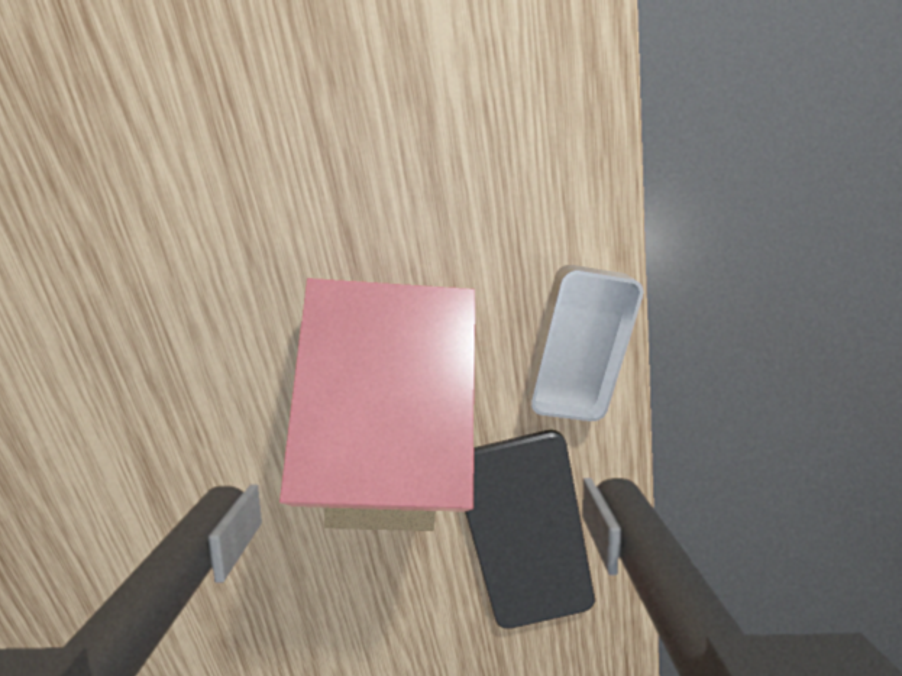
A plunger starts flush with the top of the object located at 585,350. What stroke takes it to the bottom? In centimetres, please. 1.4 cm
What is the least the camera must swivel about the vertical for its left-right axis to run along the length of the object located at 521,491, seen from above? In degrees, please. 77 deg
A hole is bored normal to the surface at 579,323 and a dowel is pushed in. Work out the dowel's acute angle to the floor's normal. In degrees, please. 0 deg
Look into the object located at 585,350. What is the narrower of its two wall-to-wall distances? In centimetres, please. 4.2 cm
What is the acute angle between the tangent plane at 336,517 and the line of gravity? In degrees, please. 90 deg
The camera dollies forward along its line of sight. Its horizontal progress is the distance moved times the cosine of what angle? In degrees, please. 70 deg
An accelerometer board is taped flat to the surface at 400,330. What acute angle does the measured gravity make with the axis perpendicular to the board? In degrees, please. 40 deg
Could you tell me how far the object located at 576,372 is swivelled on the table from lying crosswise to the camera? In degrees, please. 80 deg
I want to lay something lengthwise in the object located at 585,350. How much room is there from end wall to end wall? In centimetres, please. 8.3 cm
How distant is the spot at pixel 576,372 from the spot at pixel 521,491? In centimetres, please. 8.5 cm
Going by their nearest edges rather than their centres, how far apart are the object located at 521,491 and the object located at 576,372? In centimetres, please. 1.6 cm
